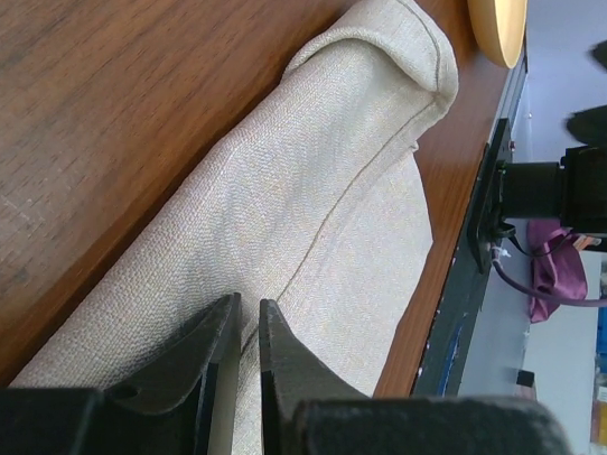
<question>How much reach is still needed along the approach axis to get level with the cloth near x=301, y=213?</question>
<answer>1.6 inches</answer>
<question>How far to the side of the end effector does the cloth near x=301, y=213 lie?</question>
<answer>Right 0.8 inches</answer>
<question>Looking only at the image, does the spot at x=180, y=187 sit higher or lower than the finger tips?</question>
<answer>Higher</answer>
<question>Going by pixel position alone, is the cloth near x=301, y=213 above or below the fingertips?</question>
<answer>Above</answer>
